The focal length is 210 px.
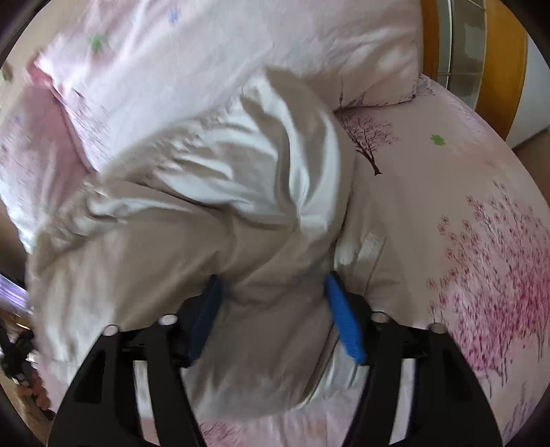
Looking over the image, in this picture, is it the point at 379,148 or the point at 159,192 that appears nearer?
the point at 159,192

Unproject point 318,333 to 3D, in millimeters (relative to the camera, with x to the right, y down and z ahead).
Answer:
(23, 55, 95)

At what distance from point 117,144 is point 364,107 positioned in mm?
314

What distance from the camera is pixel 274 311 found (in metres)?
0.099

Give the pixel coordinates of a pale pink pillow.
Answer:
(241, 45)

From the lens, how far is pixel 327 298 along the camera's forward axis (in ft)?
0.336

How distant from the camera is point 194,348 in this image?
0.063 metres

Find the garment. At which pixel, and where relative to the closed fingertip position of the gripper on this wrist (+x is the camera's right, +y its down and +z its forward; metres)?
(241, 193), offset (-0.019, -0.053, -0.013)

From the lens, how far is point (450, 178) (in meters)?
0.138

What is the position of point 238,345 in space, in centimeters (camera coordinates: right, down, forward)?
(-1.7, 5.9, 8.9)

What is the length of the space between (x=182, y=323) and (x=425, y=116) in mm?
299

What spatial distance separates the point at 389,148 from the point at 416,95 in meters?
0.144

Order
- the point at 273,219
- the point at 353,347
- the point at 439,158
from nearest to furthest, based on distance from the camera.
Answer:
1. the point at 353,347
2. the point at 273,219
3. the point at 439,158

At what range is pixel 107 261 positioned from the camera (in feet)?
0.327

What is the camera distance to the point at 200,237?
113mm

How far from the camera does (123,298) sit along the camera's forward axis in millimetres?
87

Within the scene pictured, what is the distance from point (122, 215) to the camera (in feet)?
0.383

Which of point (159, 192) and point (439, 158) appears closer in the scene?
point (159, 192)

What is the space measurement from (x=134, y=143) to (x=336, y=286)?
0.842 ft

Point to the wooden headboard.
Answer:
(498, 62)
